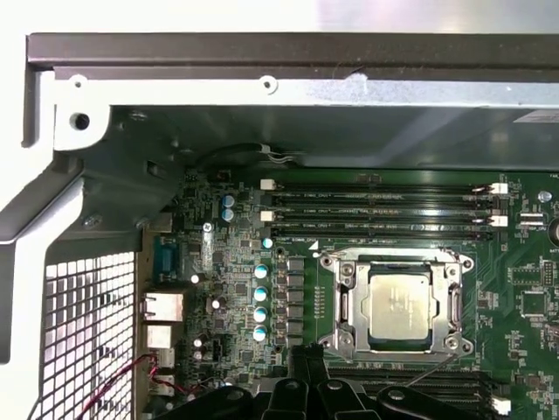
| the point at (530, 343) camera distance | 229 millimetres. |
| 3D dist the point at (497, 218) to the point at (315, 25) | 186 millimetres. |
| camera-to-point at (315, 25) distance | 90 millimetres. |
